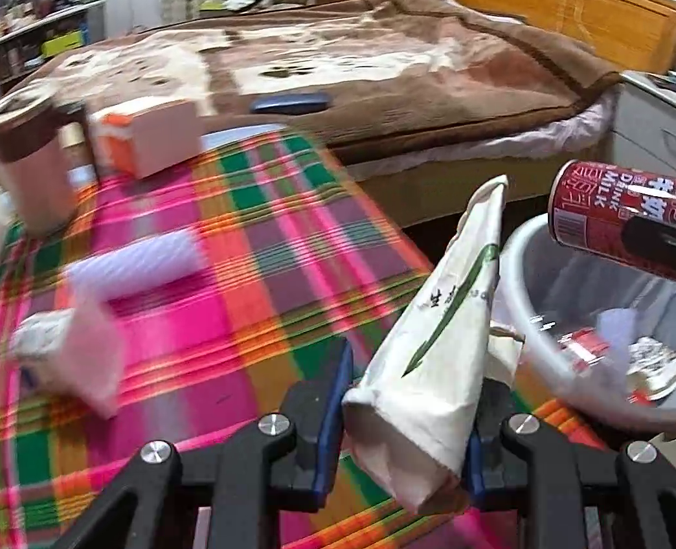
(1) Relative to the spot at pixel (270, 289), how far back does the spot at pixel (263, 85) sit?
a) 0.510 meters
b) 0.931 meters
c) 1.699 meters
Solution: a) 0.510 meters
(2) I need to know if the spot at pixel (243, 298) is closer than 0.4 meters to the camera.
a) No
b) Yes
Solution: b) Yes
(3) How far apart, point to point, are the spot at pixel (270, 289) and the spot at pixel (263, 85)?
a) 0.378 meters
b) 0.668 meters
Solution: b) 0.668 meters
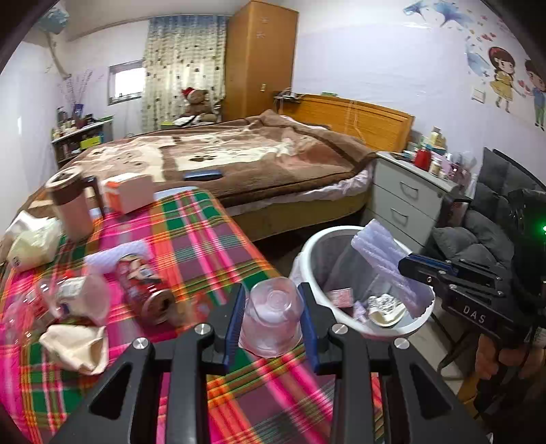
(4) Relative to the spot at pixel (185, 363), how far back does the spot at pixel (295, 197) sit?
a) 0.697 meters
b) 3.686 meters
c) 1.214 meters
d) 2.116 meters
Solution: a) 0.697 meters
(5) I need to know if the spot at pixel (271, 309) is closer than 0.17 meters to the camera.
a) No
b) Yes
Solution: b) Yes
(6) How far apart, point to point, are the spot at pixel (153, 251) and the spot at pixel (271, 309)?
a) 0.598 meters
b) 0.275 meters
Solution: b) 0.275 meters
